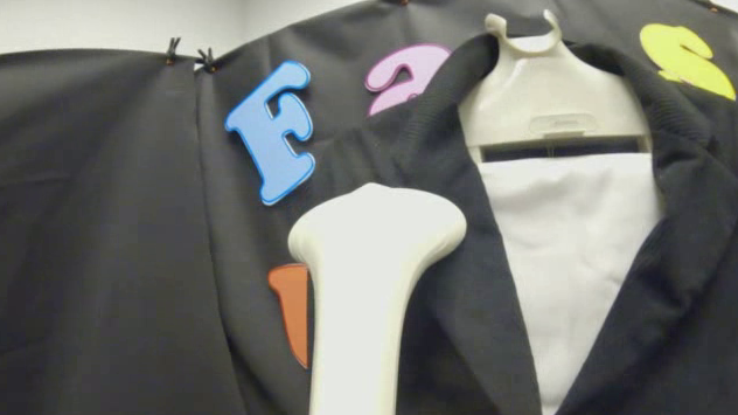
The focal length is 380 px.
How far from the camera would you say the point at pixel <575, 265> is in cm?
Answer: I'd say 21 centimeters.
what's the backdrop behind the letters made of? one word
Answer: Fabric
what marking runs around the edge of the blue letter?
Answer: a darker blue outline
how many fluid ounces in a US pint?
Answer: 16 fluid ounces
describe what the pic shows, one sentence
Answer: A dark garment with white material in its open front hangs on a white hanger before a black backdrop with colorful cutout letters, with a smooth white object in the foreground.
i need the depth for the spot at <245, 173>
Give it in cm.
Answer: Somewhere near 90 centimeters.
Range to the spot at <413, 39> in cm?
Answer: Around 77 centimeters.
